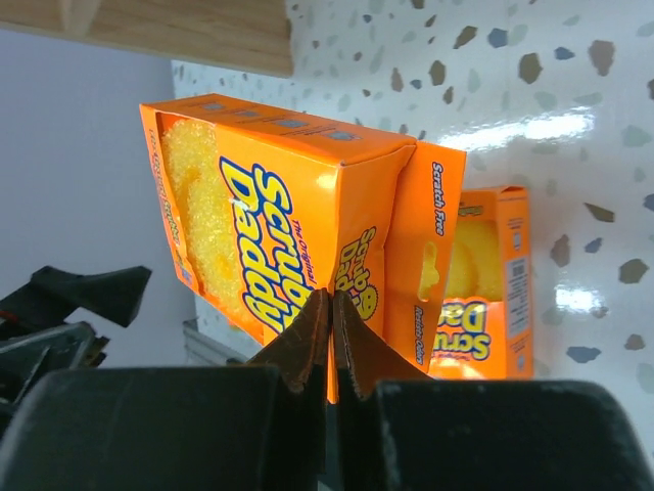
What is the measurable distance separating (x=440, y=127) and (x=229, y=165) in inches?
8.26

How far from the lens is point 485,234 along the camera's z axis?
0.252m

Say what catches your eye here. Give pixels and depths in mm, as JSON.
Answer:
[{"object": "lifted orange pack", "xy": [266, 225], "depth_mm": 150}]

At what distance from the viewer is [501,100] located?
0.893 feet

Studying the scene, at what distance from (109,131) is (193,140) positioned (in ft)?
2.045

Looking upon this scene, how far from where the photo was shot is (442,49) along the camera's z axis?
0.300 metres

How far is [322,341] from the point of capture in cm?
9.7

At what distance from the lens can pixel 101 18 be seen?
0.315 metres

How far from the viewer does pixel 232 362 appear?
639 millimetres

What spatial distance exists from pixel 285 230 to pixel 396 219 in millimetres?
41

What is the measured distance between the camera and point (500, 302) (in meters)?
0.248

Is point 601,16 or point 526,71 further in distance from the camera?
point 526,71

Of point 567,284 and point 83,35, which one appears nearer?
point 567,284

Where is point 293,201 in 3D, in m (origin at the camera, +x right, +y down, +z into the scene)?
(-0.014, -0.017, 0.133)

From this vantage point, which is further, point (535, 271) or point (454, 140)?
point (454, 140)

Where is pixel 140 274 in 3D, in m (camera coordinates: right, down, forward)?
(-0.180, 0.021, 0.370)

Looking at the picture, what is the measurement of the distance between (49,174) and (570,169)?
0.707m

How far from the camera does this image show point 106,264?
688mm
